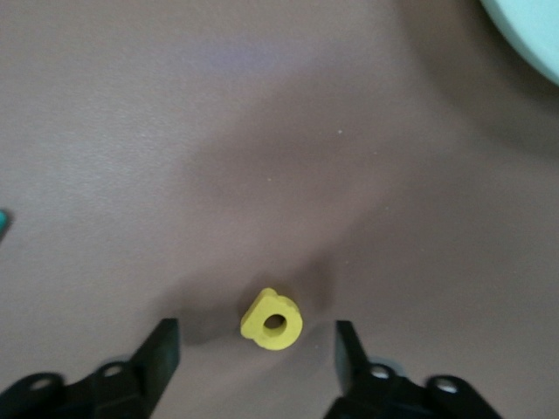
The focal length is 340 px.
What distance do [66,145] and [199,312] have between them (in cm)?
9.3

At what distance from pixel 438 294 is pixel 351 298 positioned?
0.140ft

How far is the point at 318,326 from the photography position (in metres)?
0.163

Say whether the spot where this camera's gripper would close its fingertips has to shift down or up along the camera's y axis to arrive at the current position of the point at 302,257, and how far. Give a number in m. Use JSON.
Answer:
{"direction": "up", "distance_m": 0.038}

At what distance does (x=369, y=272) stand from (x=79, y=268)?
13.3 cm

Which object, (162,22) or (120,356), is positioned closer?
(162,22)

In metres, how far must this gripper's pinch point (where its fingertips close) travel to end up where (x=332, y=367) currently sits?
0.041

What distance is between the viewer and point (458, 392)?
0.321 feet

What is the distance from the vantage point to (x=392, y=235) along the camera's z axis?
0.156 meters

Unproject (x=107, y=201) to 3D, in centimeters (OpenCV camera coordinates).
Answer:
(-7.6, -0.4, 14.7)

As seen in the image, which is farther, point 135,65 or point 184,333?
point 184,333

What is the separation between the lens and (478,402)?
0.094 metres

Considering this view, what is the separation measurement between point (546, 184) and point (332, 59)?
11.4cm

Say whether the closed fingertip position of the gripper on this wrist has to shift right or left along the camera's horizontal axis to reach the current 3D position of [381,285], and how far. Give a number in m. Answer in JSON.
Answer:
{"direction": "right", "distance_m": 0.058}

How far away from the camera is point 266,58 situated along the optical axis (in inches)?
5.47

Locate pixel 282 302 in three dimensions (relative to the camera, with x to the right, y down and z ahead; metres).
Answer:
(0.000, 0.042, 0.154)

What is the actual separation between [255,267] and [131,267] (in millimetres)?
56

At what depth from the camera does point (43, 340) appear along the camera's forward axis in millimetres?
157

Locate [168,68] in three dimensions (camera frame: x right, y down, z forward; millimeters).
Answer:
(-47, -58, 138)

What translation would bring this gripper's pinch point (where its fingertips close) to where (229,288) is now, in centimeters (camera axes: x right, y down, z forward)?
(-1.4, -2.4, -0.7)

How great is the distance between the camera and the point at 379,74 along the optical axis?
5.59 inches

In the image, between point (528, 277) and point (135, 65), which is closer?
point (135, 65)

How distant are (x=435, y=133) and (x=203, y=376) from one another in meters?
0.158

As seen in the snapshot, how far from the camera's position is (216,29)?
136 mm

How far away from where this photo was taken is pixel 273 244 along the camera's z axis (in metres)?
0.154
